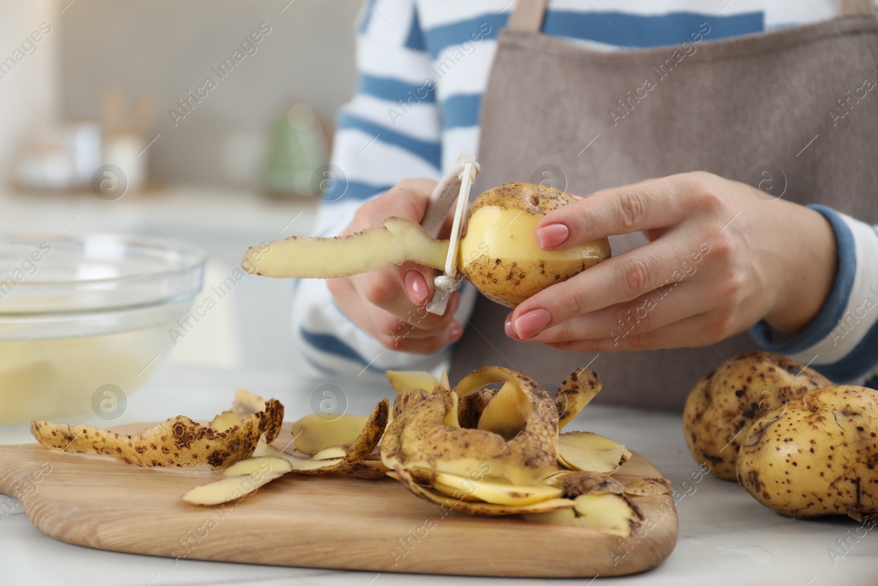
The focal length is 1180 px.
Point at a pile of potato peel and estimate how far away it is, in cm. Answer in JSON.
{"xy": [409, 450], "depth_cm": 56.4}
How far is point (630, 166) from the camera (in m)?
0.847
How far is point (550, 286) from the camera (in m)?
0.617
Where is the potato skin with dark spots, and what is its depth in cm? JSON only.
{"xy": [168, 439], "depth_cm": 60.4}
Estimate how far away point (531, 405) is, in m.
0.580
